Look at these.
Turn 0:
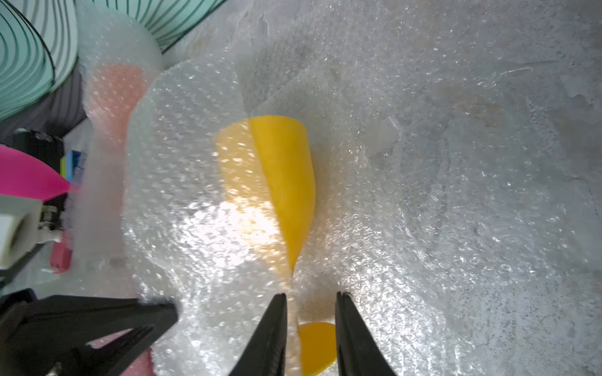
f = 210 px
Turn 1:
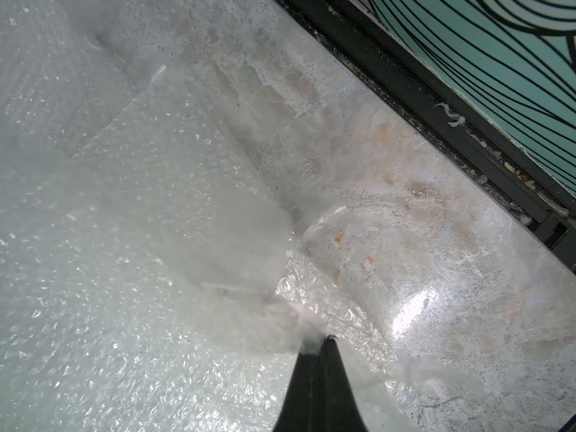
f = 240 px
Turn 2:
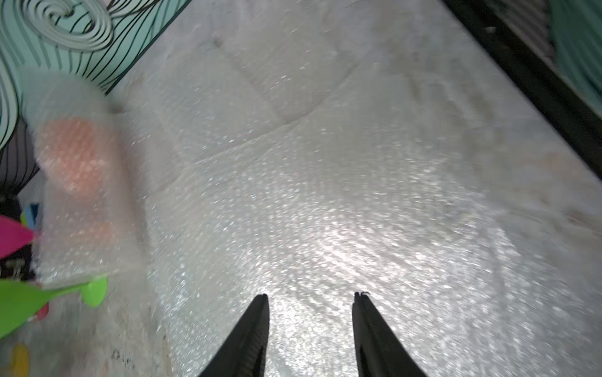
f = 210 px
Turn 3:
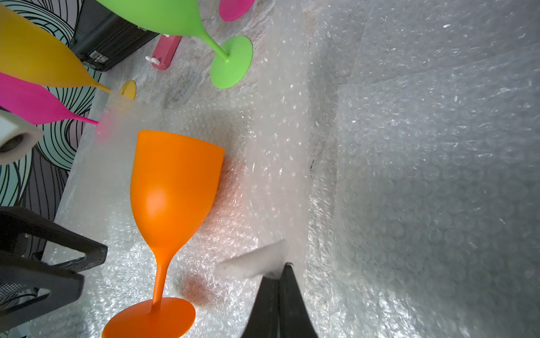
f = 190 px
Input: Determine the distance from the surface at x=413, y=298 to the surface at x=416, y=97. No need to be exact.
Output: About 5 inches
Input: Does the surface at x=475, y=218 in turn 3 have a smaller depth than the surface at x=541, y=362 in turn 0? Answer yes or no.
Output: Yes
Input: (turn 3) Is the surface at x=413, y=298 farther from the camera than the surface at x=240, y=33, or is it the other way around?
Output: The surface at x=240, y=33
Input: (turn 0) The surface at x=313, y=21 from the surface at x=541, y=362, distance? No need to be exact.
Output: About 14 inches
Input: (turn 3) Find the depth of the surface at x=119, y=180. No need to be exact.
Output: About 13 inches
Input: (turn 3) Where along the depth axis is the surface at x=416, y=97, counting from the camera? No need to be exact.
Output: About 6 inches
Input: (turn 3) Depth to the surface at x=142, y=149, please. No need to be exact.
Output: About 7 inches
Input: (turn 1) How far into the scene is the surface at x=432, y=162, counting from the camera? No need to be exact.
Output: About 7 inches
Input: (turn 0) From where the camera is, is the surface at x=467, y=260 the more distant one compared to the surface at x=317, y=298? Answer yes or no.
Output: No
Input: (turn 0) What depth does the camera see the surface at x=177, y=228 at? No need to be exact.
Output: About 6 inches
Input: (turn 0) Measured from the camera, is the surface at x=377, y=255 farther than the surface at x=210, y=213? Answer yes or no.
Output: Yes
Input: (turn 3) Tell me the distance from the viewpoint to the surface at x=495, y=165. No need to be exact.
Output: About 5 inches
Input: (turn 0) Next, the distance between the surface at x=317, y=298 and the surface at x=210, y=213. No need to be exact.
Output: About 5 inches
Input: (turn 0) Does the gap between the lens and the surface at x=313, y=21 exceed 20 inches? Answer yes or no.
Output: No
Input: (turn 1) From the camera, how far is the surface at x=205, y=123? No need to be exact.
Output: About 8 inches
